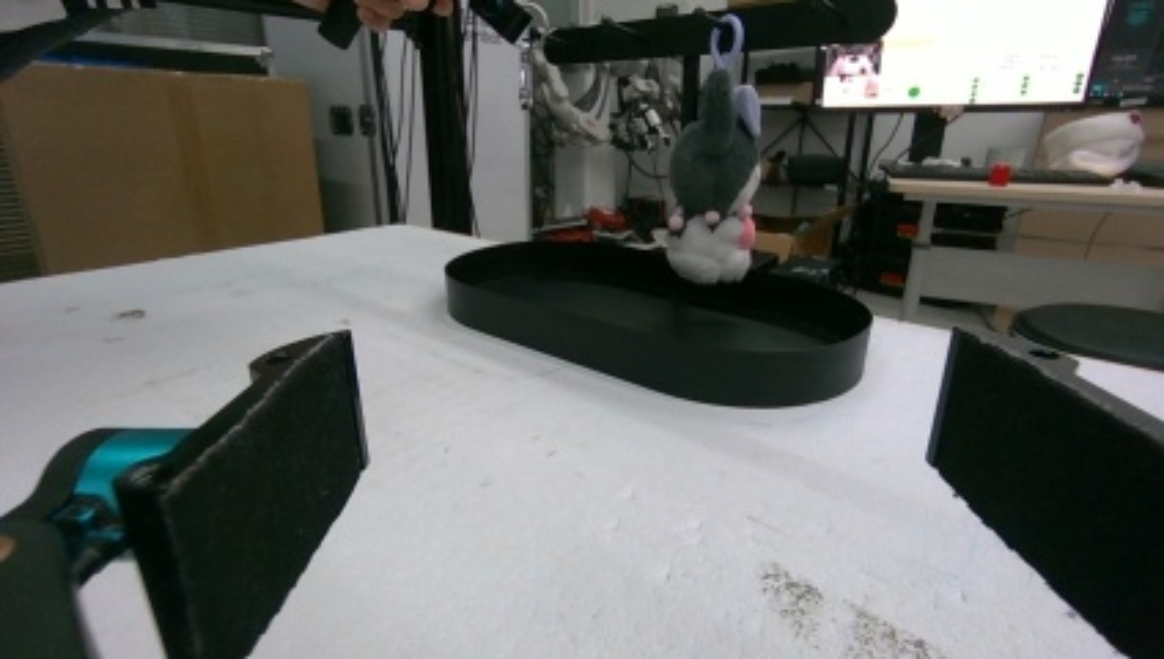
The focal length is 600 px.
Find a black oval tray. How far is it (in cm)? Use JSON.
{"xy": [734, 330], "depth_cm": 39.0}
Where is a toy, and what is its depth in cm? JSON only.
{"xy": [712, 155], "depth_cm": 34.7}
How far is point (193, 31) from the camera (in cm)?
203.1
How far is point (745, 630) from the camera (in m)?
0.163
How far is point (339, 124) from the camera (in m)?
2.168
